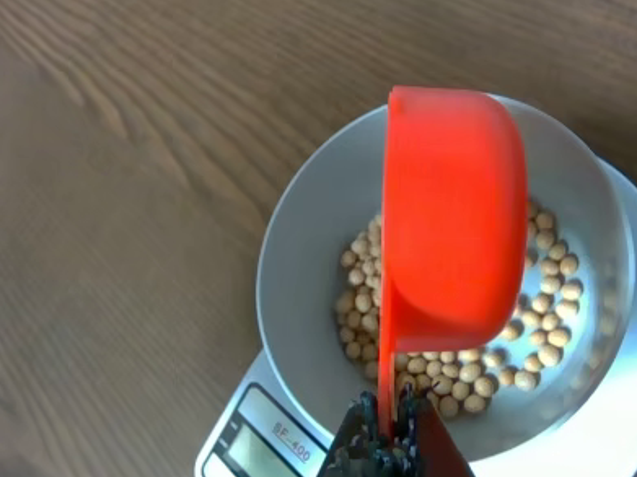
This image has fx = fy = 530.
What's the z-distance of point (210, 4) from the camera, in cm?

37.5

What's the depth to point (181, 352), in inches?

11.8

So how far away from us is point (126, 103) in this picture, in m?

0.386

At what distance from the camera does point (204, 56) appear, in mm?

363

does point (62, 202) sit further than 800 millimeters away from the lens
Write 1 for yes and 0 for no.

0

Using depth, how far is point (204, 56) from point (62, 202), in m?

0.141

